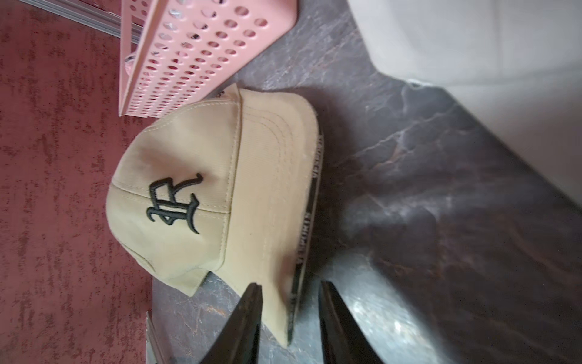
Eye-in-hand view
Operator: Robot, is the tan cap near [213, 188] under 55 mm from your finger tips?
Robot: No.
